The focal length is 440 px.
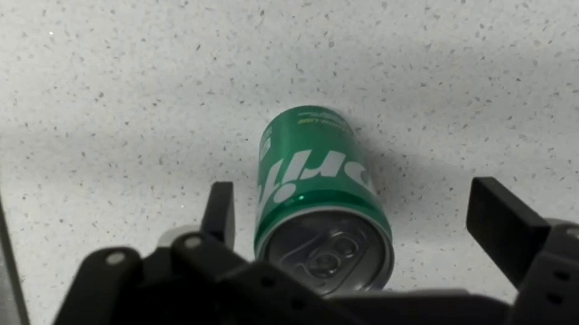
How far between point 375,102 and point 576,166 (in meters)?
0.133

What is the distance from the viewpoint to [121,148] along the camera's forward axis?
0.263 m

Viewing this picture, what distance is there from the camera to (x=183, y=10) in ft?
0.750

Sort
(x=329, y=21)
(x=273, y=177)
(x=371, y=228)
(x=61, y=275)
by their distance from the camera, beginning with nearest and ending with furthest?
(x=371, y=228) < (x=273, y=177) < (x=329, y=21) < (x=61, y=275)

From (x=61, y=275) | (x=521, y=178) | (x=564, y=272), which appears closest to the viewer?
(x=564, y=272)

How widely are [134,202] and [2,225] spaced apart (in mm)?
92

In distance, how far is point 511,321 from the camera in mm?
79

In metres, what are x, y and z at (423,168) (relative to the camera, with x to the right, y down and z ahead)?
(0.083, 0.004, 0.275)

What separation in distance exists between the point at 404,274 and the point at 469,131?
0.111 m

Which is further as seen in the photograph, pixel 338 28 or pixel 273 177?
pixel 338 28

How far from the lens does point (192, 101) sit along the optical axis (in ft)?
0.824

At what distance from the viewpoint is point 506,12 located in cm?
23.5

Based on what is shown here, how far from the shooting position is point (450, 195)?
0.933 ft

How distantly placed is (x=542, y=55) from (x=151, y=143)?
9.00 inches

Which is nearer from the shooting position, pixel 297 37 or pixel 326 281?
pixel 326 281

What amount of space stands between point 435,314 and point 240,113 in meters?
0.184

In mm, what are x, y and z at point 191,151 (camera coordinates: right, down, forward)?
(-61, -7, 265)

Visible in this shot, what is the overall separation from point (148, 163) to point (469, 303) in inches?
8.49

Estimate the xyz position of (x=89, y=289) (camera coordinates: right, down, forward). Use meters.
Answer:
(-0.043, 0.027, 0.094)

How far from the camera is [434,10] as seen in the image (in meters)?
0.233

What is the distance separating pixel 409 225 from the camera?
29.4 cm

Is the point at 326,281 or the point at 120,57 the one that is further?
the point at 120,57

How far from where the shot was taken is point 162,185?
275 millimetres
